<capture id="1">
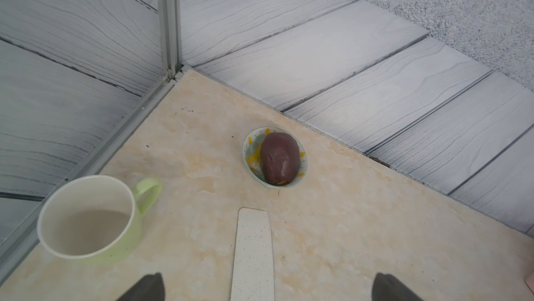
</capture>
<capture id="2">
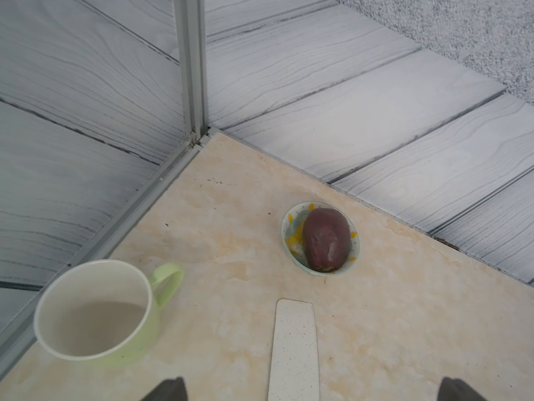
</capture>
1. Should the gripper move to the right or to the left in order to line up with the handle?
Left
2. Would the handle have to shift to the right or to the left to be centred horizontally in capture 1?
Right
